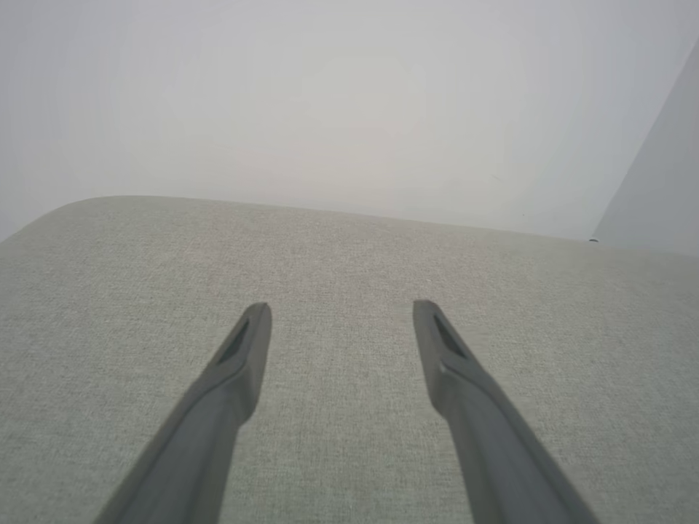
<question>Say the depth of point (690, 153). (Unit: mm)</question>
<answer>594</answer>
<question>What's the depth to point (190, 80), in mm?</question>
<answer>564</answer>
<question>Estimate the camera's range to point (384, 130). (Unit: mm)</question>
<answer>622</answer>
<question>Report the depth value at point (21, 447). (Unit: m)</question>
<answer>0.189</answer>
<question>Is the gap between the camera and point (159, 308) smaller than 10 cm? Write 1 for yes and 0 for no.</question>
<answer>0</answer>
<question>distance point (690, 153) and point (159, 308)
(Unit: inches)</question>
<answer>33.3</answer>
